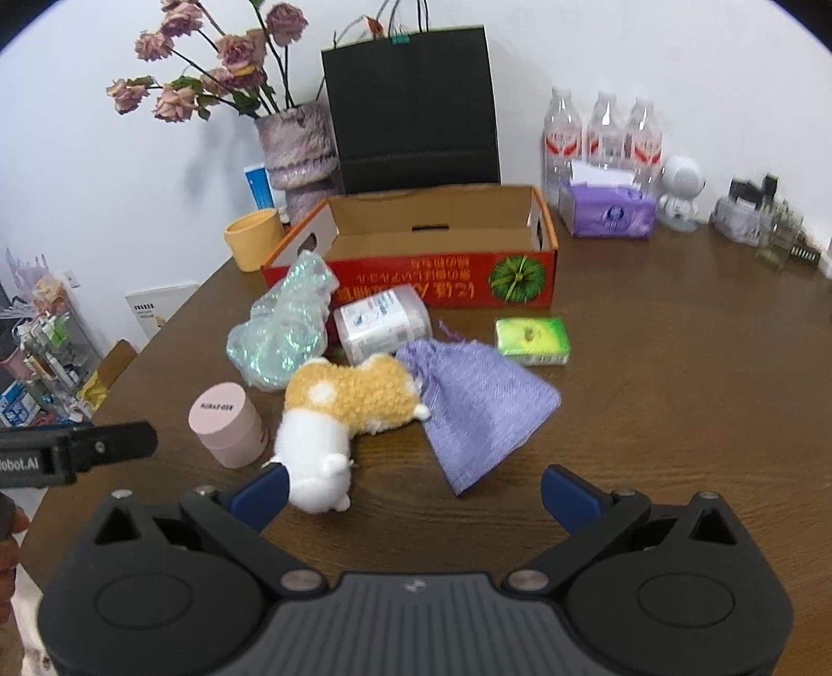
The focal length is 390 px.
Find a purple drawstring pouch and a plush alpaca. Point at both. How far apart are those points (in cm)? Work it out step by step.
Purple drawstring pouch: at (486, 404), depth ~ 26.3 cm
Plush alpaca: at (333, 402), depth ~ 26.9 cm
Offset in the image plane ~ 10.7 cm
Depth offset = 26.9 - 26.3 = 0.6 cm
Distance = sqrt(offset in the image plane**2 + depth offset**2) = sqrt(10.7**2 + 0.6**2) = 10.7 cm
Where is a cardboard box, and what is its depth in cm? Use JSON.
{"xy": [478, 268], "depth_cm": 37.3}
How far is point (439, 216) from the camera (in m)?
0.560
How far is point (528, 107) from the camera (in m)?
0.524
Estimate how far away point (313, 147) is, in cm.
55.9
